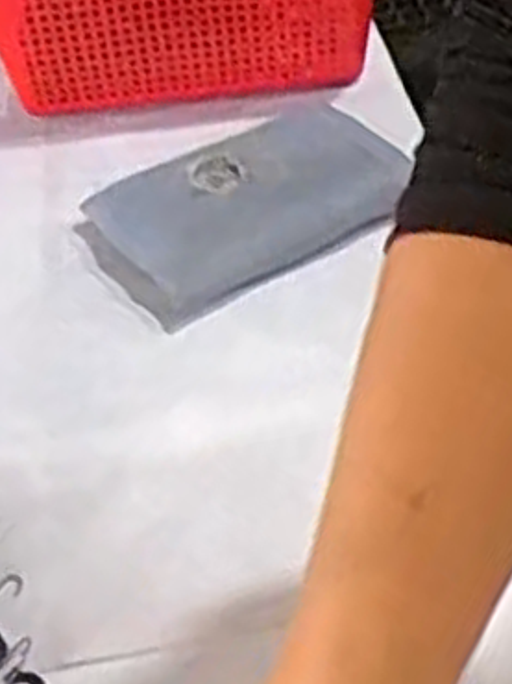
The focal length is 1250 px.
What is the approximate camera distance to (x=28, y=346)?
25.33 inches

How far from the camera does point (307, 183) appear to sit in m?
0.661

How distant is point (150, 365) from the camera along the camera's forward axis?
24.49 inches

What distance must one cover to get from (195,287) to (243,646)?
20.2 centimetres

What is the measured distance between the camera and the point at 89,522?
0.548m

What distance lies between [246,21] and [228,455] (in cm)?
31.1

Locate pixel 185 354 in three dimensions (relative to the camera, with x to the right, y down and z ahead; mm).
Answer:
(-34, 5, 625)

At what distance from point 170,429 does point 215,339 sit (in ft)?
0.204

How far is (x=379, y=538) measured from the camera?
30.0 centimetres

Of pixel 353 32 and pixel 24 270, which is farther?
pixel 353 32

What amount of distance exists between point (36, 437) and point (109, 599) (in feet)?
0.343

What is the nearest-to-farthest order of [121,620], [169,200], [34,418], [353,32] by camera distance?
[121,620] < [34,418] < [169,200] < [353,32]

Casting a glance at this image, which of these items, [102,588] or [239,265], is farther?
[239,265]

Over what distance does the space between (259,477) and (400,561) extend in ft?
0.854

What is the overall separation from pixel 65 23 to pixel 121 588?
14.76 inches

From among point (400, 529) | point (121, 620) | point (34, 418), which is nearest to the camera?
point (400, 529)

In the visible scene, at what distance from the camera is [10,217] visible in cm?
72.0

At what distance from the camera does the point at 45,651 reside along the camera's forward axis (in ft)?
1.629

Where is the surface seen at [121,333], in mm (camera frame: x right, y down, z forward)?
(-69, -5, 646)

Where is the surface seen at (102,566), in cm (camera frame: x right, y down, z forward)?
(-6.2, 9.1, 52.9)

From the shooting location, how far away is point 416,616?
0.289m

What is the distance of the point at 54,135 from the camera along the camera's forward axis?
77.9 cm

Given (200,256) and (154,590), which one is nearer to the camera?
(154,590)
